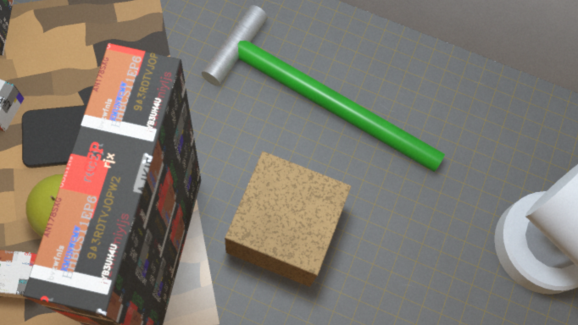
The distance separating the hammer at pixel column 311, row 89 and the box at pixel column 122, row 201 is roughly 39.1 centimeters.
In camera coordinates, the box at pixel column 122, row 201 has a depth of 45.9 centimeters.
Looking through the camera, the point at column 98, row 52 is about 82.5 centimeters away.
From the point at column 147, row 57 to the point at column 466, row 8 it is 66.6 centimeters.
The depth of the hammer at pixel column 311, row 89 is 80.4 centimeters.
